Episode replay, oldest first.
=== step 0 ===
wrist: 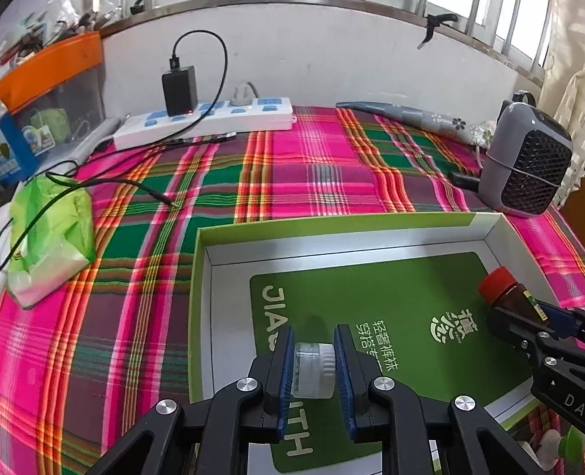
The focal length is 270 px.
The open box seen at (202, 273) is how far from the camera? Roughly 14.4cm from the viewpoint.
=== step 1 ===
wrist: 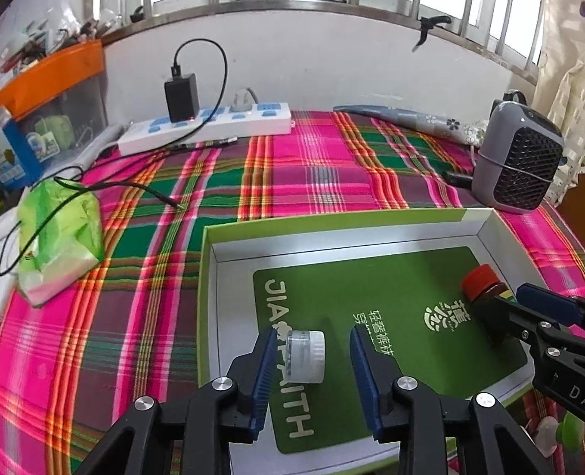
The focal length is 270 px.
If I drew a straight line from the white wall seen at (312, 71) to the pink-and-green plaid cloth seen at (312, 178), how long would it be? Around 36.2cm.
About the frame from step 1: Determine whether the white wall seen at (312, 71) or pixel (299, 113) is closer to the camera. Pixel (299, 113), it seems.
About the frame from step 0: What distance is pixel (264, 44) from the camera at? About 41.6cm from the camera.
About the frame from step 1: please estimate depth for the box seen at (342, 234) About 18.3cm from the camera.
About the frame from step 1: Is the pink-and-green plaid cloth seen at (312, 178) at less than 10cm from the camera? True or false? false
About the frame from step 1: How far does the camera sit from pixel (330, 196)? Maybe 24.2cm.
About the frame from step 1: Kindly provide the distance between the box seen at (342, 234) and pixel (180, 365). Just about 13.6cm.
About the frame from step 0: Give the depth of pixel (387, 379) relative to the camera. Roughly 7.3cm.
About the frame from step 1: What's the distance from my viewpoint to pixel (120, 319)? 15.1cm.
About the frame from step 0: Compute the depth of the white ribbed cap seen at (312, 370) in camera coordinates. About 10.0cm from the camera.
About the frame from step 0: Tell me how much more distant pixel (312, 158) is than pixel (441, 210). Just about 4.4cm.
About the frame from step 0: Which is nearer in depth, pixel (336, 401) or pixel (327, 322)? Pixel (336, 401) is closer to the camera.
